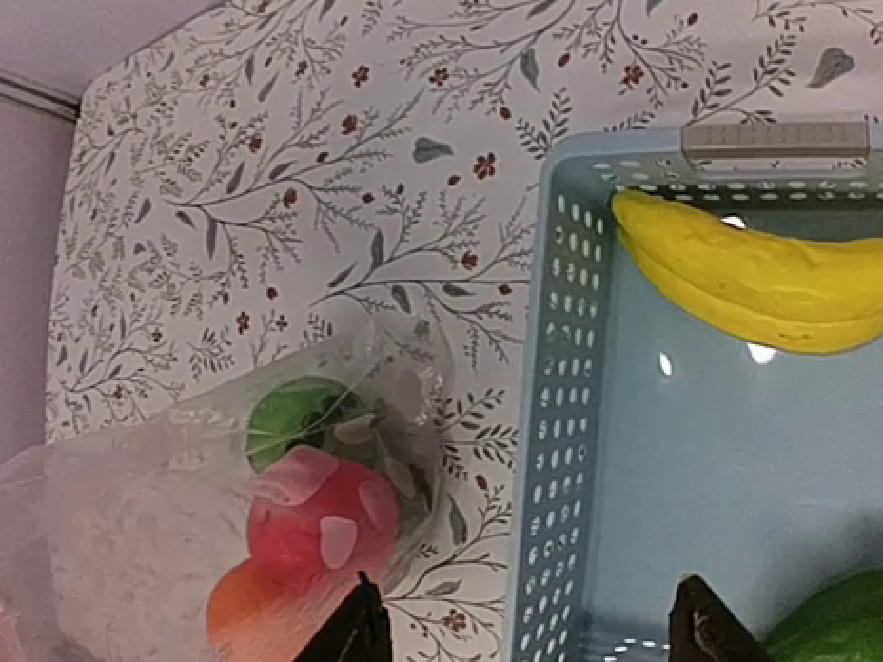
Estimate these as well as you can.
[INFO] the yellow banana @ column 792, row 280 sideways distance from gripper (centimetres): 11 right
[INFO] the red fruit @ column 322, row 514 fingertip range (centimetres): 22
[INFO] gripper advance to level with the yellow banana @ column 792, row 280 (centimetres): 16
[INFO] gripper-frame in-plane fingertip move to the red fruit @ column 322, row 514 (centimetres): 9 left, 13 down
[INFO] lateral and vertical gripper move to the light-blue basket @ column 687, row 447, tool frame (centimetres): 9 right, 13 down
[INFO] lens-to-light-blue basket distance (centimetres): 32
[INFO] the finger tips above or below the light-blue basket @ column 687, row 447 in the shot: below
